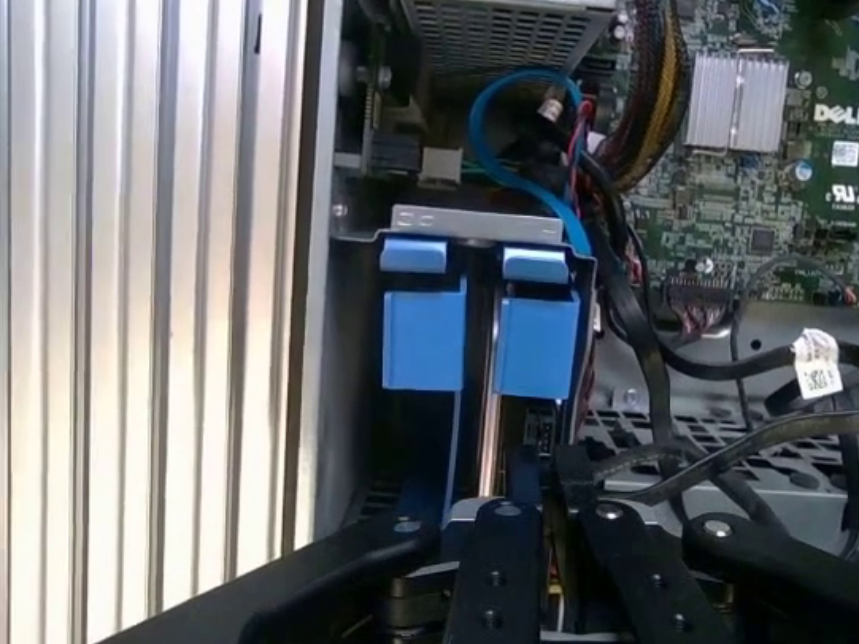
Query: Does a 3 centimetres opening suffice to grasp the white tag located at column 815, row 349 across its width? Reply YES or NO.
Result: YES
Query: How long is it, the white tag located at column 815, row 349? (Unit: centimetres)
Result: 2.1 centimetres
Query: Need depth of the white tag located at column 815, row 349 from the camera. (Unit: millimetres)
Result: 200 millimetres
